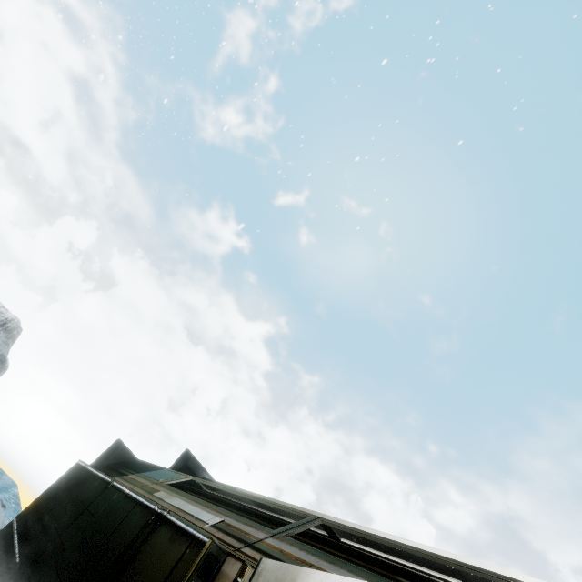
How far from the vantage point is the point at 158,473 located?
653cm

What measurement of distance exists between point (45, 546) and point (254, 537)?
12.9 feet

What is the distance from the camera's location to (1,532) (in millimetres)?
6309

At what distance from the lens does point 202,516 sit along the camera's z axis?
148 inches

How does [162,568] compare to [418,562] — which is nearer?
[162,568]

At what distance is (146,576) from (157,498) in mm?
2059

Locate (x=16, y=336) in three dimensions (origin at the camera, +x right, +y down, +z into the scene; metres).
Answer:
(-11.00, 1.84, 11.68)

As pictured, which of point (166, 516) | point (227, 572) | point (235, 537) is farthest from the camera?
point (166, 516)

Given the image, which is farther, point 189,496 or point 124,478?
point 124,478

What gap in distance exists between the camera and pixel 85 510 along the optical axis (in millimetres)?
4805

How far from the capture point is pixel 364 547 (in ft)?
11.1

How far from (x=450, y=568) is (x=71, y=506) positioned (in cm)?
629

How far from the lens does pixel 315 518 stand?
3.58 m

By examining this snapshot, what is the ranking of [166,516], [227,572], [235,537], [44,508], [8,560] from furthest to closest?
[44,508] → [8,560] → [166,516] → [235,537] → [227,572]

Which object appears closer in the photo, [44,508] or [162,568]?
[162,568]

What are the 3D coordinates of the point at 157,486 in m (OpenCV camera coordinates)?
(-2.44, 3.60, 5.34)

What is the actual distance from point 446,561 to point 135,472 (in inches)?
265

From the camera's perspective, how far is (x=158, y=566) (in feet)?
9.24

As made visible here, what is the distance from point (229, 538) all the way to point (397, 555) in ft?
8.53

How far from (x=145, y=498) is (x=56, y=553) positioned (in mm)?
1580

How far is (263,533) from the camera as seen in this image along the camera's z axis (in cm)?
321

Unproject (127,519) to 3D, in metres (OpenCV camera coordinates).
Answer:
(-2.15, 3.02, 3.84)

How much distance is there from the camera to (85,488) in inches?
222
